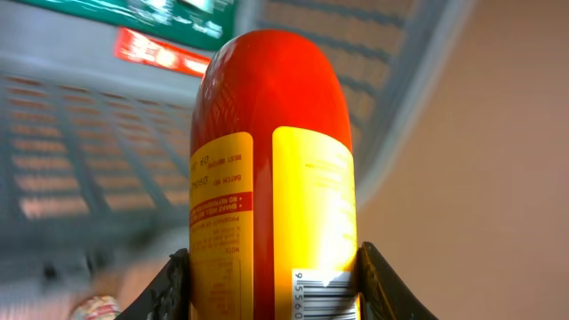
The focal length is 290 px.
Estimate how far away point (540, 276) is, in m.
0.436
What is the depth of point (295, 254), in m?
0.077
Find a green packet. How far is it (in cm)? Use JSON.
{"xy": [192, 22], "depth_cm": 33.4}
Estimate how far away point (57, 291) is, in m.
0.415
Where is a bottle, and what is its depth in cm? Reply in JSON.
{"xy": [273, 241], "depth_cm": 7.7}
